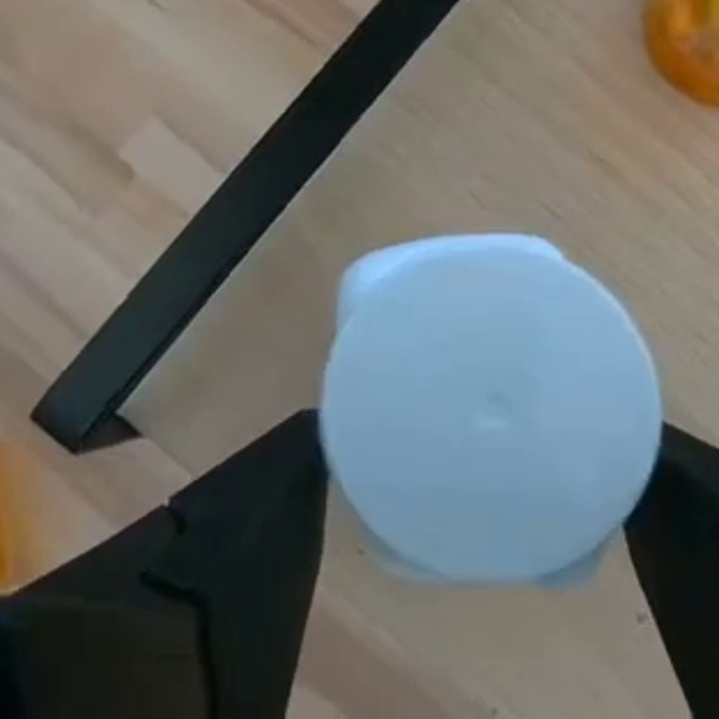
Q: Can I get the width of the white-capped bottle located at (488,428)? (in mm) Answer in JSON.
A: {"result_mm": 38}
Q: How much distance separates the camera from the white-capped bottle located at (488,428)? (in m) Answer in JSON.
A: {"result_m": 0.08}
